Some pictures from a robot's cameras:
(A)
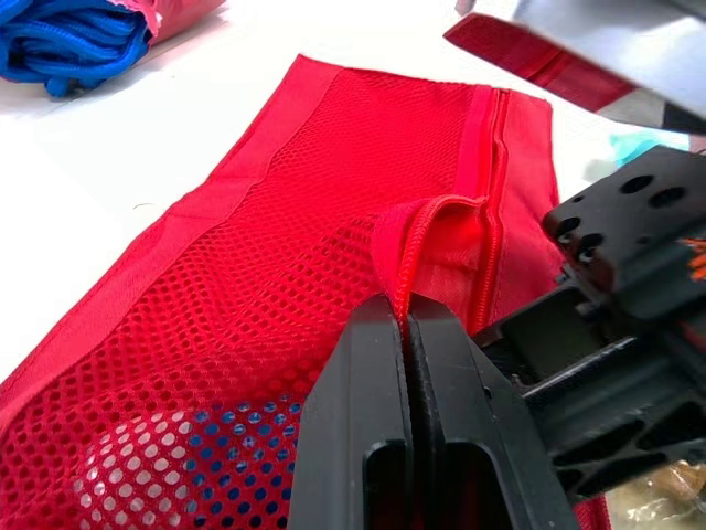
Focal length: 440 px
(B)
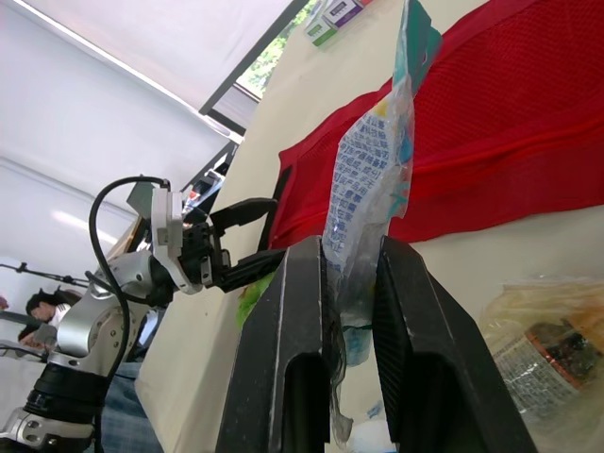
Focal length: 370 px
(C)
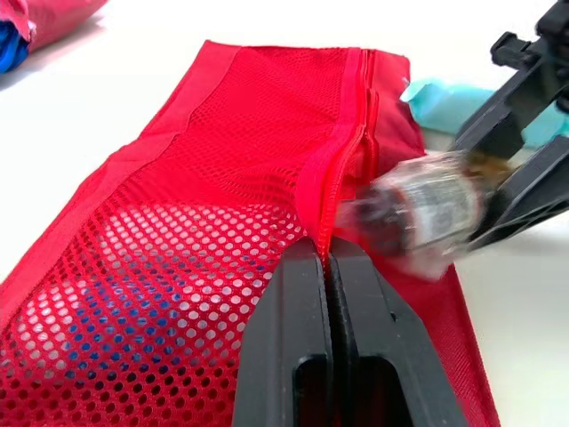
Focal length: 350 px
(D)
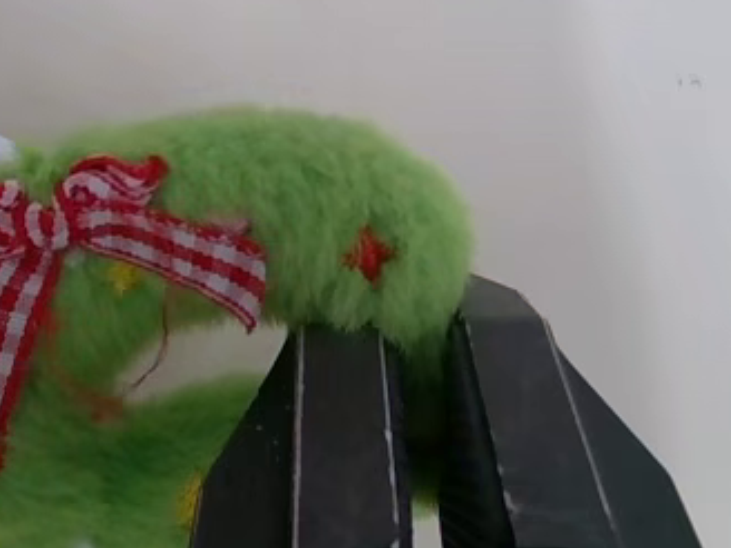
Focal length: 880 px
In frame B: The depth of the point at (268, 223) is 45.0 cm.
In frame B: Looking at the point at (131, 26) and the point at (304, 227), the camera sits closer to the point at (304, 227).
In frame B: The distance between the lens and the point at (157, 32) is 109.9 cm.
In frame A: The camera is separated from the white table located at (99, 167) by 24.7 cm.
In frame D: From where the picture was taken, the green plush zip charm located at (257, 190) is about 8.6 cm away.
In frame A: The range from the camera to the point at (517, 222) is 19.8 cm.
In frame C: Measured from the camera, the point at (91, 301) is 10.5 cm away.
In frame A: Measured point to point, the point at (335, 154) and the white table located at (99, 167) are 13.6 cm apart.
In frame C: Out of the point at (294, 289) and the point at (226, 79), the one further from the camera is the point at (226, 79).
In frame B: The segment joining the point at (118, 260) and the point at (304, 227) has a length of 19.7 cm.
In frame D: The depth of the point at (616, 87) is 15.4 cm.
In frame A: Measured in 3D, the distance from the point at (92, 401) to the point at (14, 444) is 2.2 cm.
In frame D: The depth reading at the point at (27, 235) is 8.8 cm.
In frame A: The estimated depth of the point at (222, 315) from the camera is 14.6 cm.
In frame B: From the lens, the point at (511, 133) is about 20.5 cm away.
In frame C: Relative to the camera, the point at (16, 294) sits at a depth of 11.1 cm.
